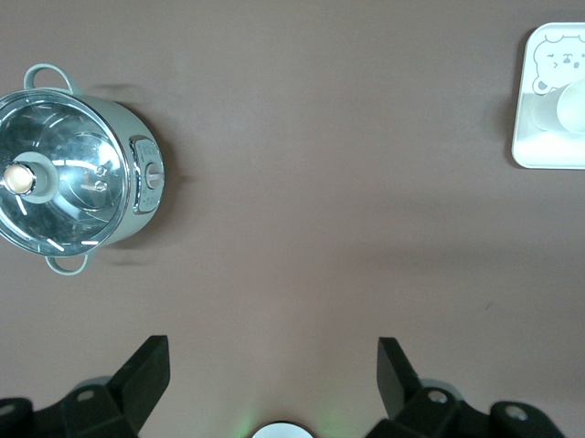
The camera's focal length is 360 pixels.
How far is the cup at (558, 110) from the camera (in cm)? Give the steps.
Real size ≈ 6.0 cm
Edges: (558, 88), (558, 131)
Apparent size = 131 − 88 = 43 px
Depth = focal length × real size ÷ apparent size = 360 × 6.0 ÷ 43 = 50.2 cm
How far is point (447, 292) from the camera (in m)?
0.640
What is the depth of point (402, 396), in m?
0.116
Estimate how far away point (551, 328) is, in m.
0.641
